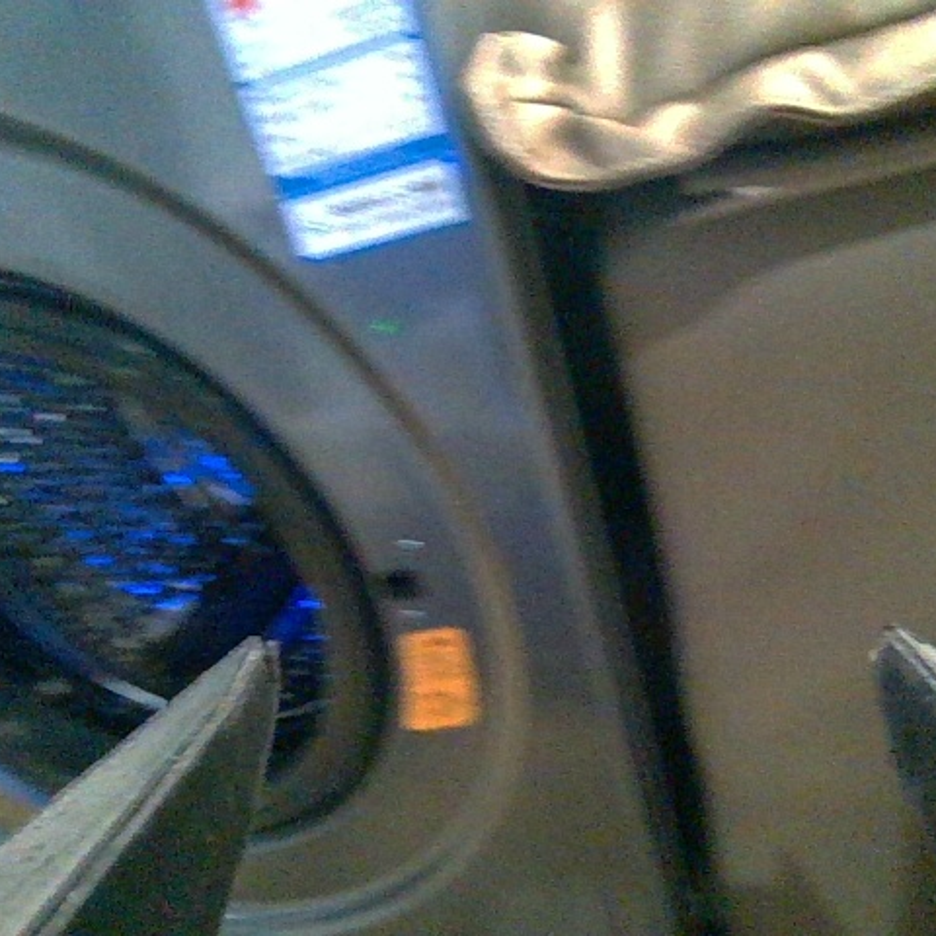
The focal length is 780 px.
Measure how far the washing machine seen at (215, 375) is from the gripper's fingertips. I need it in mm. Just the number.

260

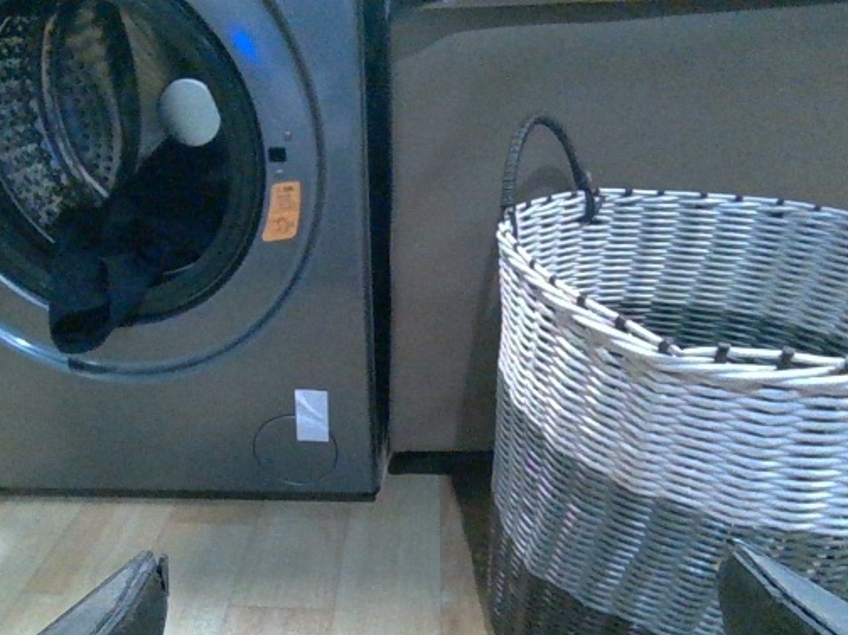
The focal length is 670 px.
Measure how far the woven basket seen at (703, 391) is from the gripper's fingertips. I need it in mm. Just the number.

389

